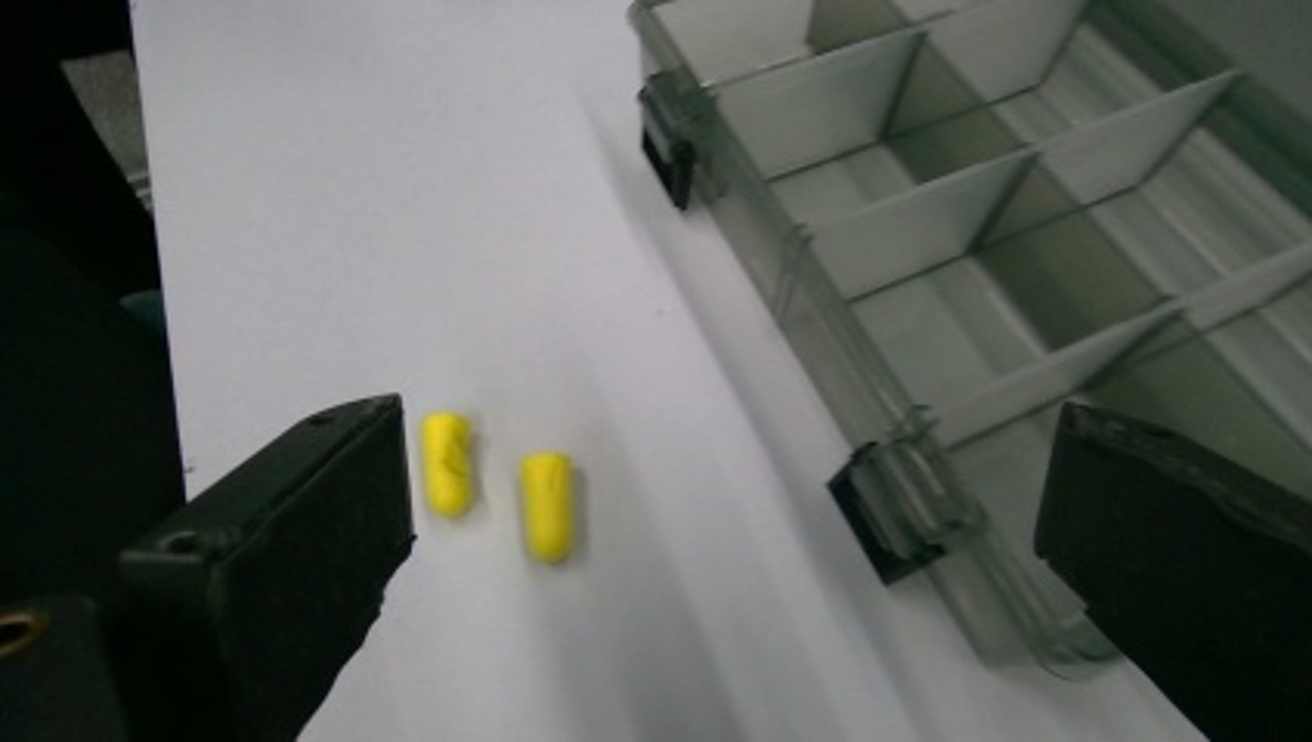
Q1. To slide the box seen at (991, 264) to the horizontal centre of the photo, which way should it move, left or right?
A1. left

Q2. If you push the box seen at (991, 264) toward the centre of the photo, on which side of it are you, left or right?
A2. right

